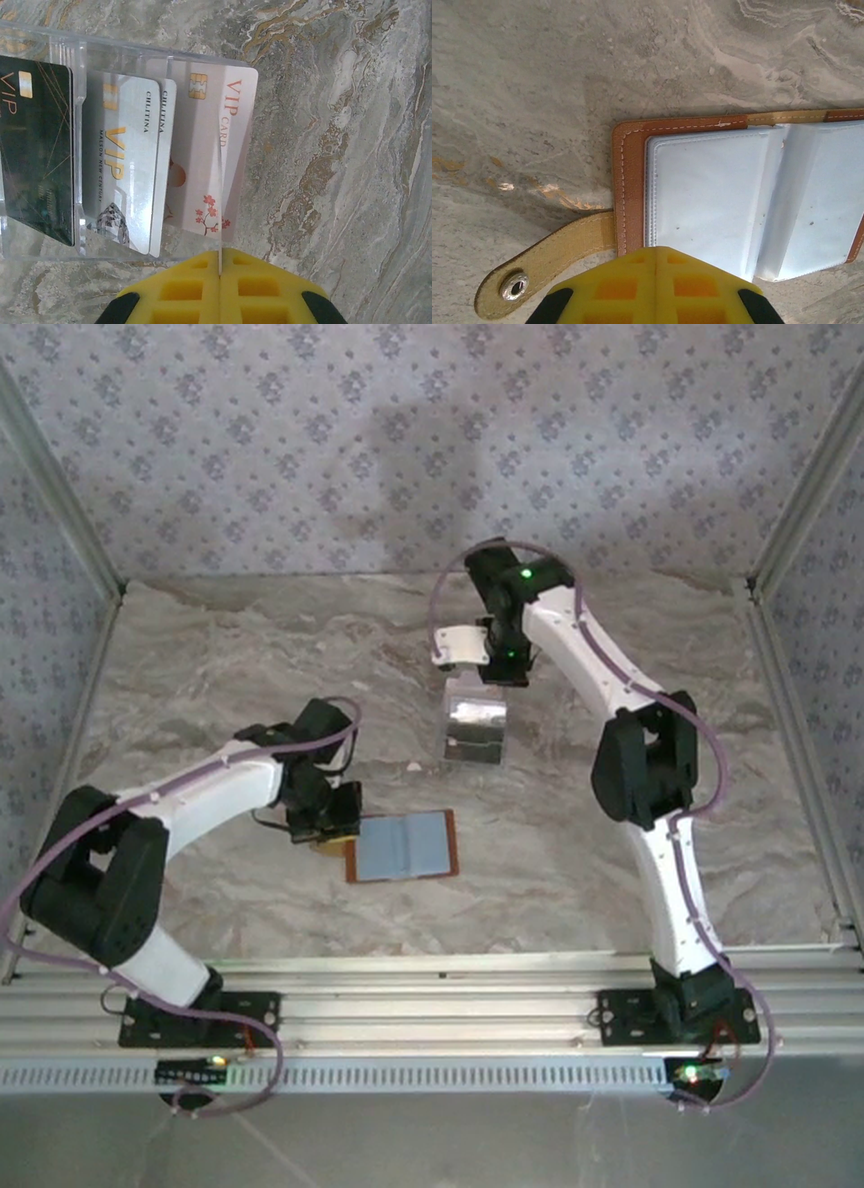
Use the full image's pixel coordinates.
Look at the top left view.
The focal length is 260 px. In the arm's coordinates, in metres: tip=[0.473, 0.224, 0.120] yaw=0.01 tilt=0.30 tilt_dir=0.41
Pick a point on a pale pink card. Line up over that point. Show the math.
Pale pink card: pixel (209, 135)
Spot straight below the gripper: (179, 169)
Gap right in the image ≈ 0.005 m
Gap up in the image ≈ 0.039 m
Image right, in the arm's axes = (cos(yaw), sin(yaw)) = (cos(0.01), sin(0.01)) = (1.000, 0.010)
Image up, in the arm's axes = (-sin(yaw), cos(yaw)) = (-0.010, 1.000)
Move = gap right × image right + gap up × image up = 0.005 × (1.000, 0.010) + 0.039 × (-0.010, 1.000) = (0.005, 0.039) m
Goal = tip + move = (0.473, 0.224) + (0.005, 0.039) = (0.478, 0.263) m
Distance to move = √(0.005² + 0.039²) = 0.039 m
Already lined up (within 0.02 m)? 0.039 ≥ 0.02, so no
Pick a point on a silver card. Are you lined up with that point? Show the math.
Silver card: pixel (128, 169)
Spot straight below the gripper: (179, 169)
Gap right in the image ≈ -0.029 m
Gap up in the image ≈ 0.025 m
Image right, in the arm's axes = (cos(yaw), sin(yaw)) = (cos(0.01), sin(0.01)) = (1.000, 0.010)
Image up, in the arm's axes = (-sin(yaw), cos(yaw)) = (-0.010, 1.000)
Move = gap right × image right + gap up × image up = -0.029 × (1.000, 0.010) + 0.025 × (-0.010, 1.000) = (-0.029, 0.025) m
Goal = tip + move = (0.473, 0.224) + (-0.029, 0.025) = (0.444, 0.249) m
Distance to move = √((-0.029)² + 0.025²) = 0.038 m
Lined up (within 0.02 m)? 0.038 ≥ 0.02, so no
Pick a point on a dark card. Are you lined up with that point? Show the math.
Dark card: pixel (37, 148)
Spot straight below the gripper: (179, 169)
Gap right in the image ≈ -0.067 m
Gap up in the image ≈ 0.035 m
Image right, in the arm's axes = (cos(yaw), sin(yaw)) = (cos(0.01), sin(0.01)) = (1.000, 0.010)
Image up, in the arm's axes = (-sin(yaw), cos(yaw)) = (-0.010, 1.000)
Move = gap right × image right + gap up × image up = -0.067 × (1.000, 0.010) + 0.035 × (-0.010, 1.000) = (-0.067, 0.034) m
Goal = tip + move = (0.473, 0.224) + (-0.067, 0.034) = (0.406, 0.258) m
Distance to move = √((-0.067)² + 0.034²) = 0.075 m
Lined up (within 0.02 m)? 0.075 ≥ 0.02, so no
